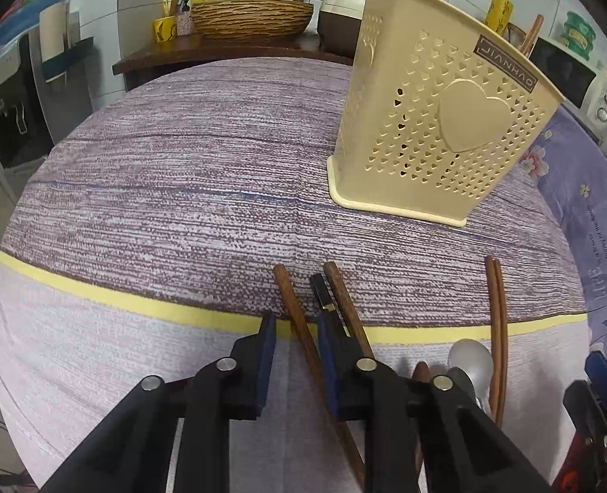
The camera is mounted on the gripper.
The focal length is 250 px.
please estimate depth for the desk at 173,191
Use inches. Answer in a sentence.
=> Seen from the camera, the desk at 173,191 lies at a depth of 7 in.
Is it more than 3 in from the camera to the black chopstick at 321,292? Answer yes or no.
=> yes
How far from the camera would you say pixel 451,137 is, in inches? Answer in a sentence.
=> Relative to the camera, pixel 451,137 sits at a depth of 5 in.
How far is pixel 400,175 from me, looking through this camera, in inches? Answer in a sentence.
=> Pixel 400,175 sits 6 in from the camera.
I'm wondering how far the black chopstick at 321,292 is from the desk at 173,191. Use inches. Answer in a sentence.
=> The segment joining the desk at 173,191 and the black chopstick at 321,292 has a length of 5 in.
